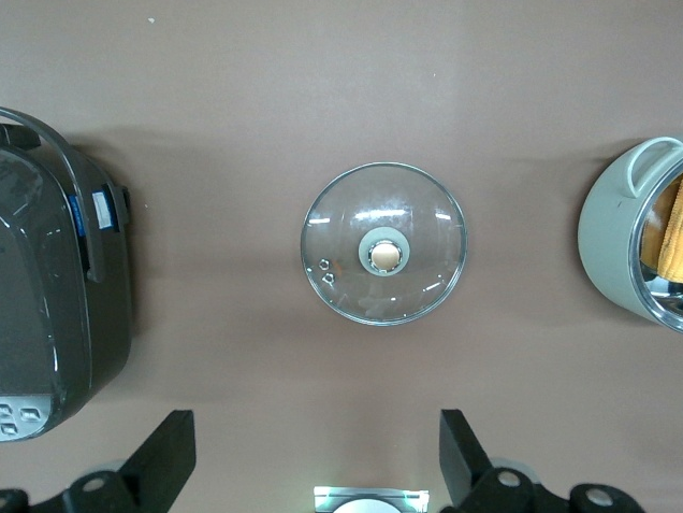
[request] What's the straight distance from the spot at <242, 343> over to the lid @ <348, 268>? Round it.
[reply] 20 centimetres.
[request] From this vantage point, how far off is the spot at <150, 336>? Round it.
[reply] 63 centimetres.
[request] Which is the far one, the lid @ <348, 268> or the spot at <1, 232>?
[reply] The lid @ <348, 268>.
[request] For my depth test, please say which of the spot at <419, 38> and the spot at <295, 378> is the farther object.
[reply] The spot at <295, 378>.
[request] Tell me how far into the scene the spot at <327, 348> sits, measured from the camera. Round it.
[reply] 63 centimetres.
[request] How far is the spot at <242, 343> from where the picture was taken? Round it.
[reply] 63 centimetres.
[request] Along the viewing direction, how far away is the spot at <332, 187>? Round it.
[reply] 58 centimetres.
